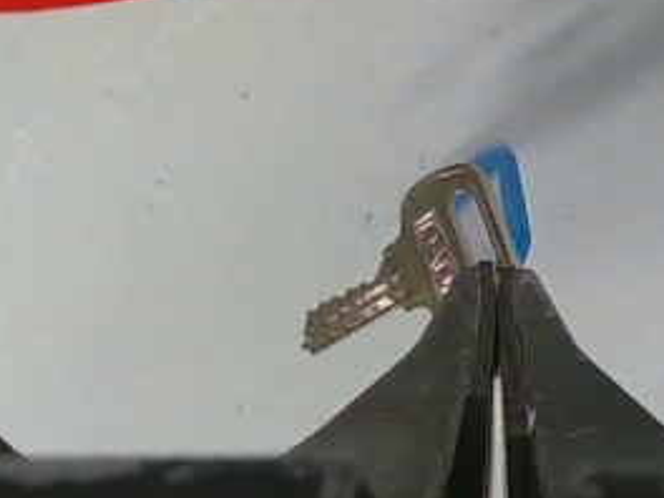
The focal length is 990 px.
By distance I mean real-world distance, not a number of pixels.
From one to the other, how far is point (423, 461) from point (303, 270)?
0.169 meters

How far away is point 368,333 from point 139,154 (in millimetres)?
70

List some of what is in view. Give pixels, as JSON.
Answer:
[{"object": "blue-tagged key", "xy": [408, 272]}]

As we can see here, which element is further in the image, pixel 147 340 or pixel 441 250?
pixel 147 340

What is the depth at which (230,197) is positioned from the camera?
0.240 metres

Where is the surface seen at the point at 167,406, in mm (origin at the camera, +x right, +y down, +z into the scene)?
(-43, 42, 281)

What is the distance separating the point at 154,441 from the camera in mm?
290

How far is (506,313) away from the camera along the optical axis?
0.387ft

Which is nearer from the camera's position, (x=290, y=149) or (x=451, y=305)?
(x=451, y=305)

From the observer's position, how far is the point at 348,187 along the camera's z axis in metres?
0.230

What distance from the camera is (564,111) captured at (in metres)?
0.206

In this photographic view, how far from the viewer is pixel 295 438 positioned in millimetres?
276

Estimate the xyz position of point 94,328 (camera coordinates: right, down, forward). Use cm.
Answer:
(-6.0, 2.0, 27.2)

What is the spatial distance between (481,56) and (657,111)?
3.9 centimetres

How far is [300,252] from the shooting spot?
0.797 ft

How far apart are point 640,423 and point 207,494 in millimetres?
57

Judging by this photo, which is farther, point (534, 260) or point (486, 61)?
point (534, 260)

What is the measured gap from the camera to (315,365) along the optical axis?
26.1 cm
